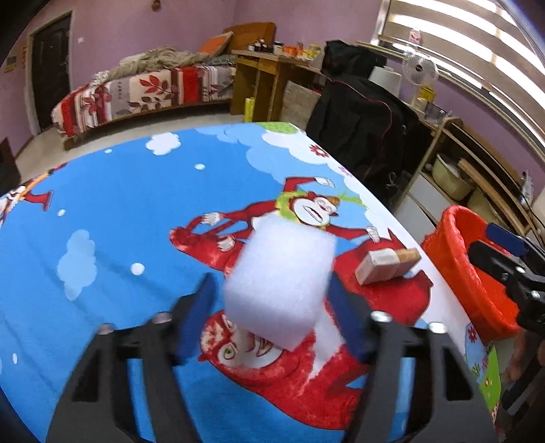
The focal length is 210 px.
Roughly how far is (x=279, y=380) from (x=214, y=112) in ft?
7.665

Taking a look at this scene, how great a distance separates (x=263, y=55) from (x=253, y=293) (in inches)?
61.52

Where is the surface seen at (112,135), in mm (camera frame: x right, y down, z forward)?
(-1533, -852, 1458)

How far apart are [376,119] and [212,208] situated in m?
0.674

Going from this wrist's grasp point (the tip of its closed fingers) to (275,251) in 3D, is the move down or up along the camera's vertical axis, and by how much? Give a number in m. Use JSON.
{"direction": "up", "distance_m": 0.019}

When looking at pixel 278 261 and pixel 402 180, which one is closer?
pixel 278 261

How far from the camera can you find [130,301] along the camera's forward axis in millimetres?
132

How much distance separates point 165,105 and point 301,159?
191.8 cm

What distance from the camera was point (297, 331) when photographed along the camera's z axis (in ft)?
0.325

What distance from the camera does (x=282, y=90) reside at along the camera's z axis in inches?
47.26

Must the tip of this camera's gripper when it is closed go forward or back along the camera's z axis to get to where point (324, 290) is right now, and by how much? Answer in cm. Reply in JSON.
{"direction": "back", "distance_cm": 2.4}

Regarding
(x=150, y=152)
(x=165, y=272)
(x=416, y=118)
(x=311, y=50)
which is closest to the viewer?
(x=165, y=272)

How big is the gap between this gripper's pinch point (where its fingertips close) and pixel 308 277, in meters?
0.031

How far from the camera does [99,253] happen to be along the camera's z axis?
15.1cm

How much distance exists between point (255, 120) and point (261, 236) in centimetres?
170.0

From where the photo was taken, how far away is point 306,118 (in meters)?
1.092

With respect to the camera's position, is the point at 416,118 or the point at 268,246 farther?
the point at 416,118

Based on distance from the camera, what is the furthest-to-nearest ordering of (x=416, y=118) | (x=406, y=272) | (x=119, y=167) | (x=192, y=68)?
(x=192, y=68), (x=416, y=118), (x=119, y=167), (x=406, y=272)

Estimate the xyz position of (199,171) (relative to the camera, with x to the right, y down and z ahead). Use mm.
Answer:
(-94, -68, 255)

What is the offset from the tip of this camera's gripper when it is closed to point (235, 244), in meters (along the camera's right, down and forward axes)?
(-0.033, -0.017, 0.059)

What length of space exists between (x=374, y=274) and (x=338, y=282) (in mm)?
87

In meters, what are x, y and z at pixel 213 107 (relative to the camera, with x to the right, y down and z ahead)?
(-0.663, -1.342, 2.079)

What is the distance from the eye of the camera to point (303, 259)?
11.6 centimetres

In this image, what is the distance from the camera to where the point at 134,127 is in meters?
1.589

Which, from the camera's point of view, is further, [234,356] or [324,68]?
[324,68]

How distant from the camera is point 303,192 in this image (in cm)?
25.7

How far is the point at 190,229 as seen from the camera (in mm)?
191
